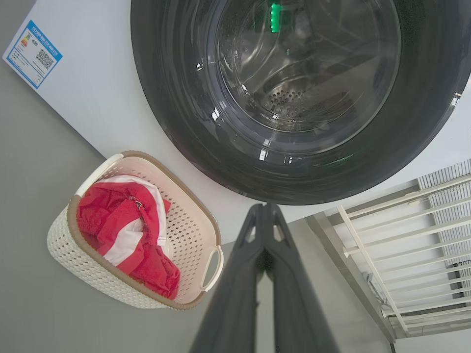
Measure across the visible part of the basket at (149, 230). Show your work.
Physical span ~ 25.7 cm
Edge pixels: (104, 292), (184, 185)
Span in the image = sqrt((184 - 104)**2 + (292 - 185)**2) = 134 px
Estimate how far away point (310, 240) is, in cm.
165.9
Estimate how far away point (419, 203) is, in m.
1.682
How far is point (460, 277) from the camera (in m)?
2.031
